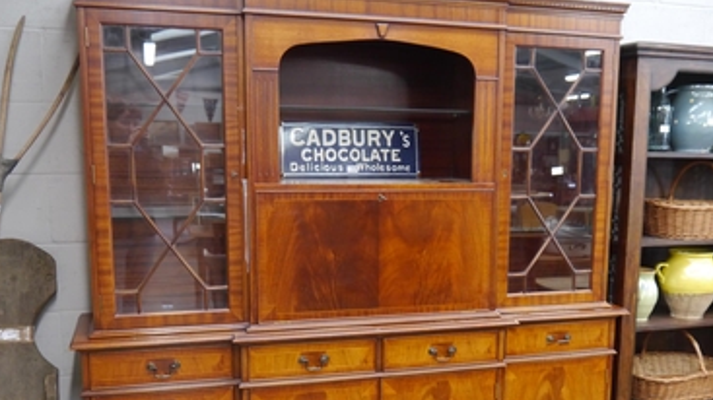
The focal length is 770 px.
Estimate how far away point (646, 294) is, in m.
3.010
